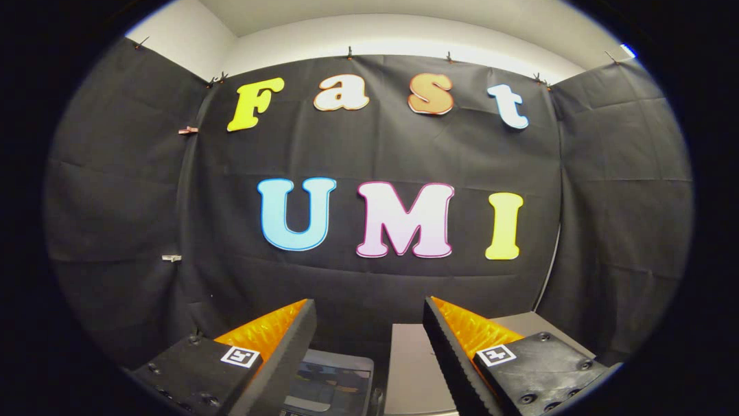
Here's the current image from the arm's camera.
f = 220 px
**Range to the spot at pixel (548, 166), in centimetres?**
76.9 centimetres

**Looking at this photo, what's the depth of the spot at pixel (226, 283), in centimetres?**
80.0 centimetres

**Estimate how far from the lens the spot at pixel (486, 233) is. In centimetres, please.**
76.9 centimetres

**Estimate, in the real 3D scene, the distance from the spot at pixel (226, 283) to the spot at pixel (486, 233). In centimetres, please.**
111.6 centimetres

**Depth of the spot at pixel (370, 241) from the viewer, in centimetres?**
79.8 centimetres

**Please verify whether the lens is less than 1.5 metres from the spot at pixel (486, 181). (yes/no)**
yes

